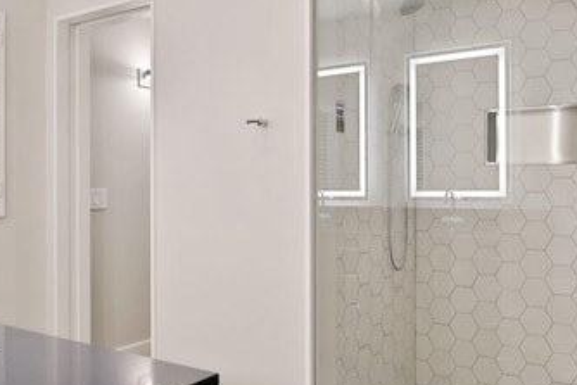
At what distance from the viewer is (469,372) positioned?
2.33 m

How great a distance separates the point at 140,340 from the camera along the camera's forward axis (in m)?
3.98

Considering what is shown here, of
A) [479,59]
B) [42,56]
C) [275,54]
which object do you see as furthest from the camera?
[42,56]

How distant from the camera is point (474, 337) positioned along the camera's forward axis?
230 cm

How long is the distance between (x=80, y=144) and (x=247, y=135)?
1.42 m

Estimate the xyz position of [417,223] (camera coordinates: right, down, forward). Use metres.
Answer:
(0.53, 0.13, 2.23)

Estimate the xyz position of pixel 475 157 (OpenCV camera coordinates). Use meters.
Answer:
(0.69, -0.13, 1.98)

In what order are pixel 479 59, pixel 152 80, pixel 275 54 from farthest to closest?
pixel 152 80
pixel 275 54
pixel 479 59

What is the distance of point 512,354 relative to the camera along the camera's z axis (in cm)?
217

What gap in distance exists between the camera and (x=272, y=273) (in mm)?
2421

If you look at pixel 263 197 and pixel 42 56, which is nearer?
pixel 263 197

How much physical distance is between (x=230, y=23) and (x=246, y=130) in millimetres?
491

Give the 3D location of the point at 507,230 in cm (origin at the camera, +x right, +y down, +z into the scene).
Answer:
(82, 14, 201)

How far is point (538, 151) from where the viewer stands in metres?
1.85

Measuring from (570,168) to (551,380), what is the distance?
839 mm

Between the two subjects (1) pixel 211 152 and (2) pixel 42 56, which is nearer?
(1) pixel 211 152

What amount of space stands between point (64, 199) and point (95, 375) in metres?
2.72

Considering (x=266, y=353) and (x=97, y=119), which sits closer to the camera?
(x=266, y=353)

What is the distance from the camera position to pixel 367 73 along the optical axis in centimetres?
227

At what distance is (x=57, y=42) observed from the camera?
3.40 m

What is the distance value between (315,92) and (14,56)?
1.93 meters

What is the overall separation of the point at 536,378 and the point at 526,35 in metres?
1.32

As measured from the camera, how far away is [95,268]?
371 centimetres
